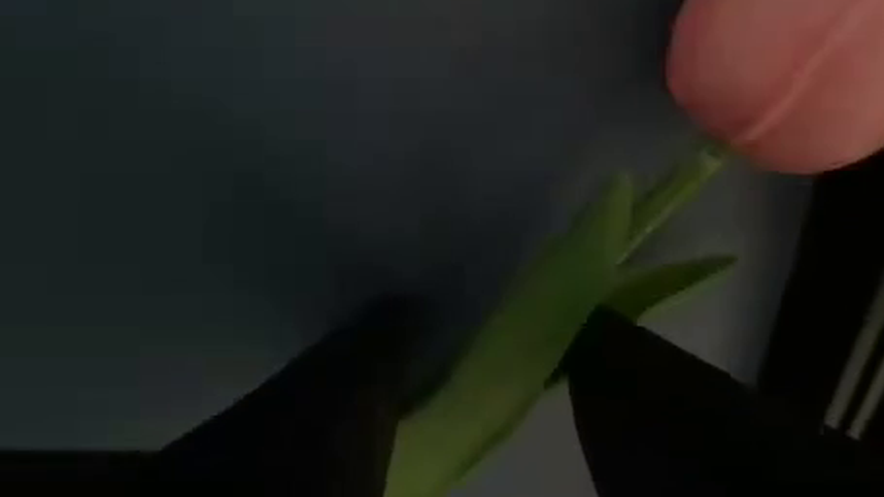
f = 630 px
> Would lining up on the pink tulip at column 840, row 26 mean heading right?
Yes.
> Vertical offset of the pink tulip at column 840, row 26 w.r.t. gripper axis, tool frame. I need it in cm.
Approximately 5 centimetres up.
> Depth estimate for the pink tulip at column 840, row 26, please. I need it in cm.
It's 7 centimetres away.
